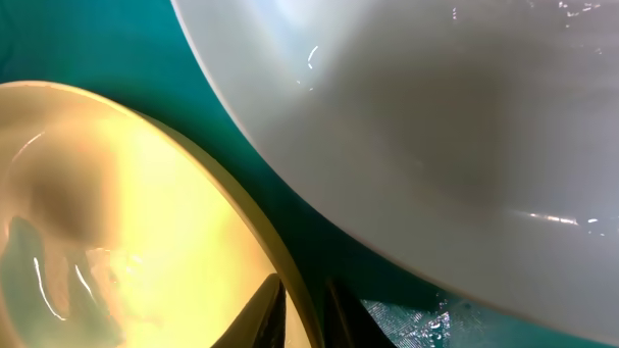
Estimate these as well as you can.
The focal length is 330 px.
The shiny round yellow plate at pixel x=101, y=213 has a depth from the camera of 12.1 cm.
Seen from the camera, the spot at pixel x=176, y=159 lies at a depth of 10.4 cm.
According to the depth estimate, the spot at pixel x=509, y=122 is 7.2 cm from the camera.
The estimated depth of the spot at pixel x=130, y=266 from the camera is 12.2 cm.
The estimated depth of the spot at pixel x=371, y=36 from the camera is 7.8 cm.
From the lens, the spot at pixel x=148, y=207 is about 11.3 cm away.
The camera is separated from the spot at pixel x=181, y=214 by 10.9 cm.
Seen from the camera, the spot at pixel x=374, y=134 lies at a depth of 8.2 cm.
